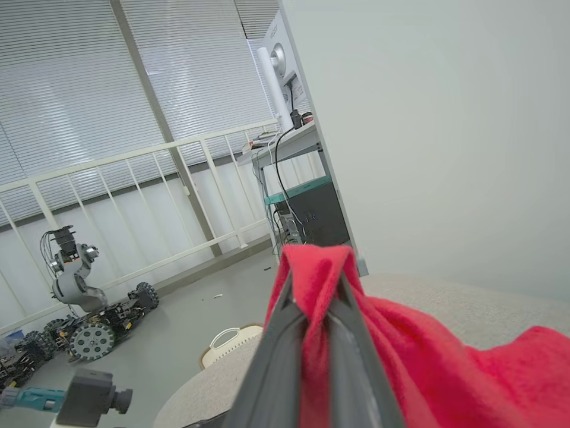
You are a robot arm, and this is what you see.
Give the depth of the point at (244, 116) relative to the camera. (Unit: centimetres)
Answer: It's 187.6 centimetres away.
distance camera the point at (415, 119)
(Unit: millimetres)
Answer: That's 632 millimetres.
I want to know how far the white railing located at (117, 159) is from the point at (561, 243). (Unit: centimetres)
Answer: About 187.2 centimetres, straight-line.
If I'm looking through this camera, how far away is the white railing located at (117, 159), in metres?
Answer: Roughly 1.665 metres.
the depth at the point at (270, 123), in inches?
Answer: Roughly 75.4 inches from the viewpoint.
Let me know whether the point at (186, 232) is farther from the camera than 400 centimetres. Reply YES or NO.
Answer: NO.
